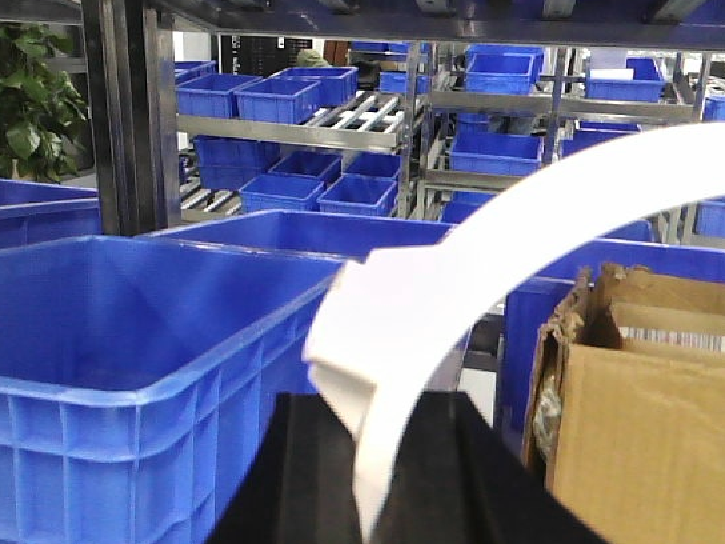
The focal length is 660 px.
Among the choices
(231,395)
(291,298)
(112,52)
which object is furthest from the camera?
(112,52)

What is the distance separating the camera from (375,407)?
0.308 ft

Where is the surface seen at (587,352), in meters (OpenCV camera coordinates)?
(0.118, 0.043, 0.348)

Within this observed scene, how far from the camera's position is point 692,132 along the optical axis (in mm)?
102

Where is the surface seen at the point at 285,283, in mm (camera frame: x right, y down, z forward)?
(-82, 12, 702)

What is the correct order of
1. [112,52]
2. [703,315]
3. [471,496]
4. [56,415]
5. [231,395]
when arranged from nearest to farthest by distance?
[471,496] → [56,415] → [231,395] → [703,315] → [112,52]

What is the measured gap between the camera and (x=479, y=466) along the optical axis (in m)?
0.090

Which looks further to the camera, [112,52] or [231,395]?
[112,52]

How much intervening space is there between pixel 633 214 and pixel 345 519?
0.062 meters

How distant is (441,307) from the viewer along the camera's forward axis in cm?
9.8

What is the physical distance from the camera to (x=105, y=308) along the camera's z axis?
75.5 cm

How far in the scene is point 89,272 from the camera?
73.6 cm

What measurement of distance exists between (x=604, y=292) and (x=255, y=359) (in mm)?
350

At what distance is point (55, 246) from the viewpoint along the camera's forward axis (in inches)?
26.81

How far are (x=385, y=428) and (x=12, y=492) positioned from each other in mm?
286

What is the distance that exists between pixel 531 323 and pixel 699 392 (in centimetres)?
36.5

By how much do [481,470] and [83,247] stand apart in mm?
713

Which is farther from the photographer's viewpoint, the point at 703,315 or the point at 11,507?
the point at 703,315

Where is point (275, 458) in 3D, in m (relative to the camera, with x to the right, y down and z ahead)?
(-0.012, 0.027, 0.095)

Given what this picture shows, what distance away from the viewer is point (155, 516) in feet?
1.073

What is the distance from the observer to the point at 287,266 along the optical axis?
69.8 cm

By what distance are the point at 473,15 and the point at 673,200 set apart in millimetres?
908

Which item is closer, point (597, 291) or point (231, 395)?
point (231, 395)
